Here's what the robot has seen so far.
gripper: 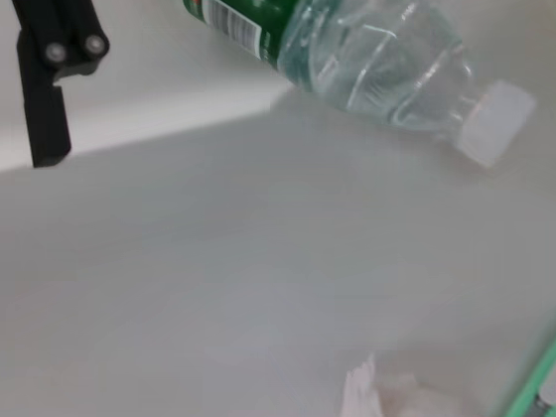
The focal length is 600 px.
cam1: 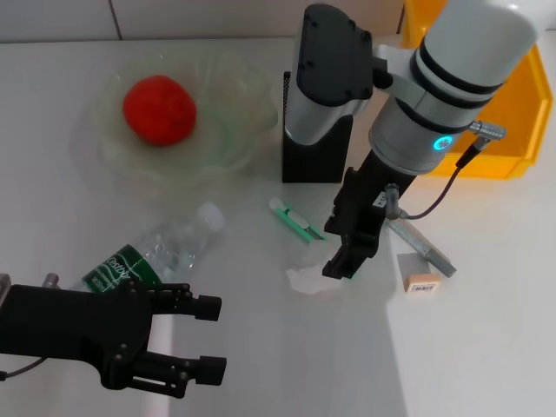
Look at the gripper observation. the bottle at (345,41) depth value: 0.233 m
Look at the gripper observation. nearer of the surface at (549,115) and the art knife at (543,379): The art knife at (543,379)
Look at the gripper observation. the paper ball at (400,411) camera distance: 0.243 m
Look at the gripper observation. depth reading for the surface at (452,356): 0.247 m
